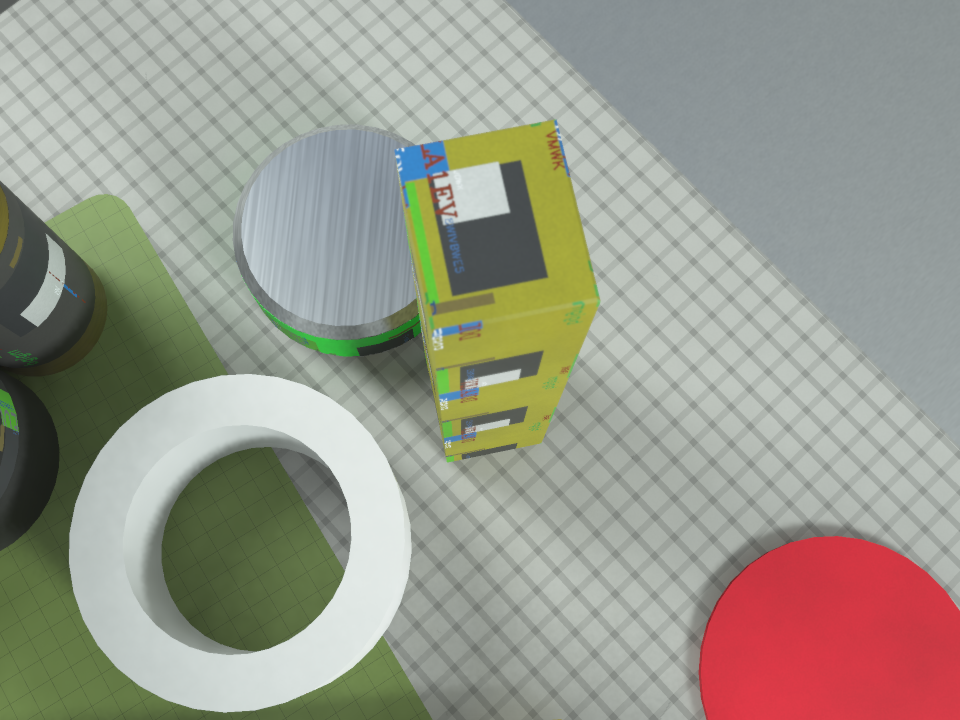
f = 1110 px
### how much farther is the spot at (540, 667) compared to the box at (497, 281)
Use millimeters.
169 millimetres

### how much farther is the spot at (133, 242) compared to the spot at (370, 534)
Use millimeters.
73 millimetres

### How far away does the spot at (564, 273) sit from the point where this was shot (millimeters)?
240 millimetres

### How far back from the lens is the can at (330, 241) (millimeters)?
408 millimetres

